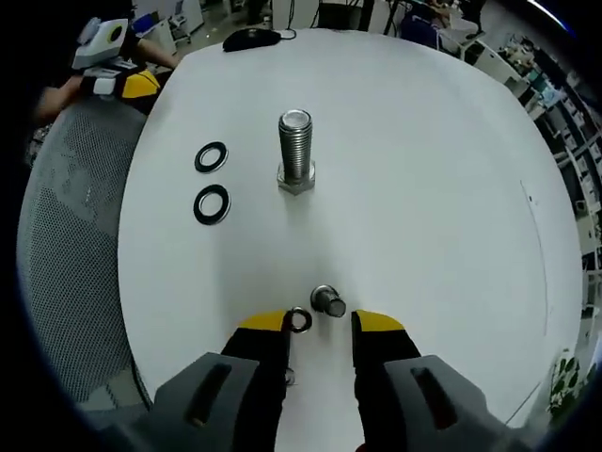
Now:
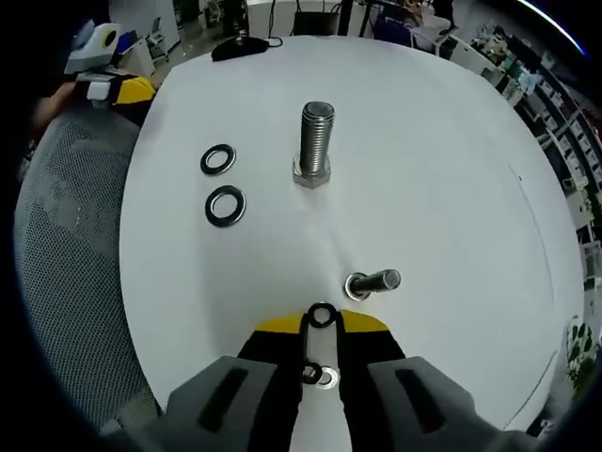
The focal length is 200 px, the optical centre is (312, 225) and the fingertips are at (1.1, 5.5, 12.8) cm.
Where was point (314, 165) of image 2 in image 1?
[296, 173]
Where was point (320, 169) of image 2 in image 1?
[302, 177]
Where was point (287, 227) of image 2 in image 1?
[266, 231]
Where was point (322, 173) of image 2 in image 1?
[304, 181]
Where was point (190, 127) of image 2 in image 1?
[191, 122]
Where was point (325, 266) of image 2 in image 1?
[302, 272]
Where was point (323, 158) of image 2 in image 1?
[304, 167]
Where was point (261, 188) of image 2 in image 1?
[247, 190]
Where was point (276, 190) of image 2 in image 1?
[260, 193]
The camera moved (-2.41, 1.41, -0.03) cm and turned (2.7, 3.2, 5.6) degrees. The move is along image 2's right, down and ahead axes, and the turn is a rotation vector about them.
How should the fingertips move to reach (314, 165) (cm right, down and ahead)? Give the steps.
Match in image 1: (296, 173)
Lens distortion: small
With the camera's turn undone = (296, 173) rotated by (-2.7, -3.2, -5.6) degrees = (280, 185)
Parallax in x = 280 − 314 = -34 px
Pixels from centre = 280 − 312 = -32 px
Depth = (focal length × move right − pixels from centre × move ahead) ÷ parallax = (200 × (-2.41) − (-32) × (-0.03)) ÷ (-34) = (-482 − 0.96) ÷ (-34) = -482.96 ÷ (-34) = 14.2 cm
Right of the camera = (x − centre x) × depth ÷ focal length = (314 − 312) × 14.2 ÷ 200 = 0.1 cm
Down from the camera = (y − centre y) × depth ÷ focal length = (165 − 225) × 14.2 ÷ 200 = -4.3 cm
From the fingertips = (right, down, depth) − fingertips = (0.1, -4.3, 14.2) − (1.1, 5.5, 12.8) = (-1.0, -9.8, 1.4) cm
Would the fingertips close on that exact spot? no
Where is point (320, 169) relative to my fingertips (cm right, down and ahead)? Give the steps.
Match in image 1: (302, 177)
Lens distortion: small
With the camera's turn undone = (302, 177) rotated by (-2.7, -3.2, -5.6) degrees = (287, 188)
Parallax in x = 287 − 320 = -33 px
Pixels from centre = 287 − 312 = -25 px
Depth = (focal length × move right − pixels from centre × move ahead) ÷ parallax = (200 × (-2.41) − (-25) × (-0.03)) ÷ (-33) = (-482 − 0.75) ÷ (-33) = -482.75 ÷ (-33) = 14.6 cm
Right of the camera = (x − centre x) × depth ÷ focal length = (320 − 312) × 14.6 ÷ 200 = 0.6 cm
Down from the camera = (y − centre y) × depth ÷ focal length = (169 − 225) × 14.6 ÷ 200 = -4.1 cm
From the fingertips = (right, down, depth) − fingertips = (0.6, -4.1, 14.6) − (1.1, 5.5, 12.8) = (-0.5, -9.6, 1.8) cm
Would the fingertips close on that exact spot? no
